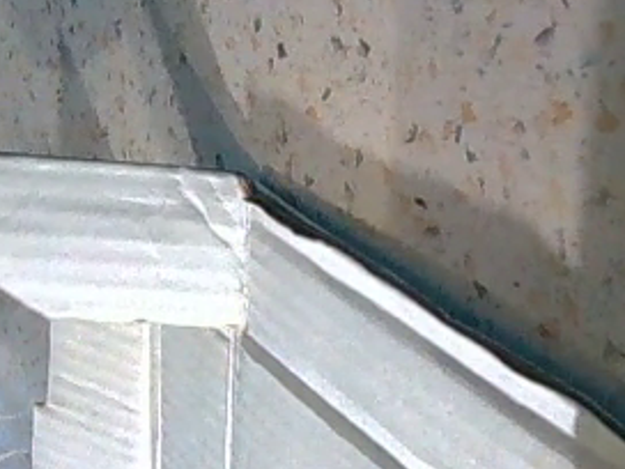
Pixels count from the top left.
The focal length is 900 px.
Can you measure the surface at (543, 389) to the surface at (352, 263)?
1.4 in
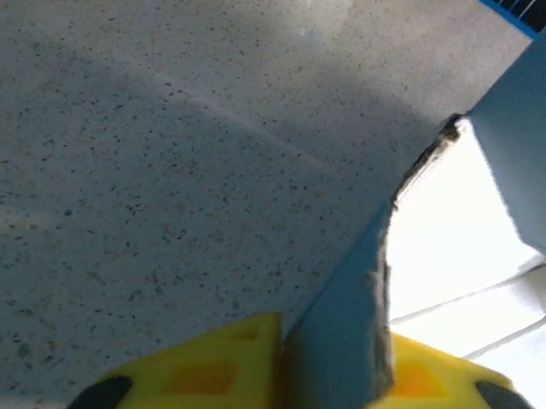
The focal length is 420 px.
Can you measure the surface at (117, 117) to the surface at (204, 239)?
3.6 in
